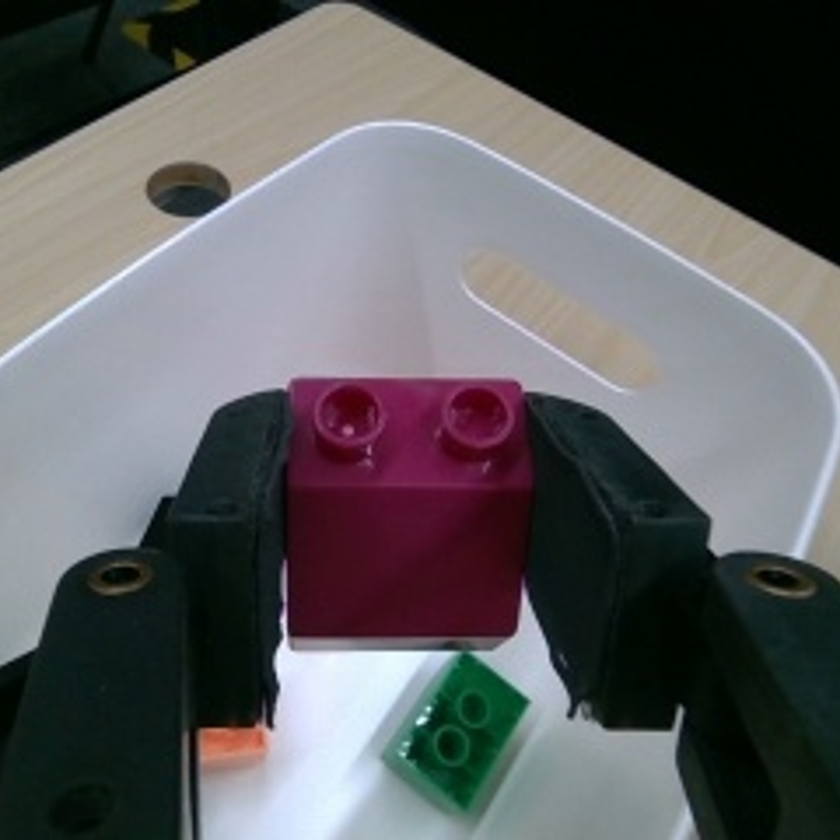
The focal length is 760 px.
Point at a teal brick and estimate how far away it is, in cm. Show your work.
Position in the image: (449, 743)
Edge pixels: (421, 792), (499, 676)
Size in pixels = √((499 - 421)² + (792 - 676)²) = 140 px
True size ≈ 5.0 cm
Distance from the camera = focal length × true size / size in pixels = 760 × 5.0 / 140 = 27.1 cm
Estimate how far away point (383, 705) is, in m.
0.295
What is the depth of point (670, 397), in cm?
27.3
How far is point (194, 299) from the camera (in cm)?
24.1
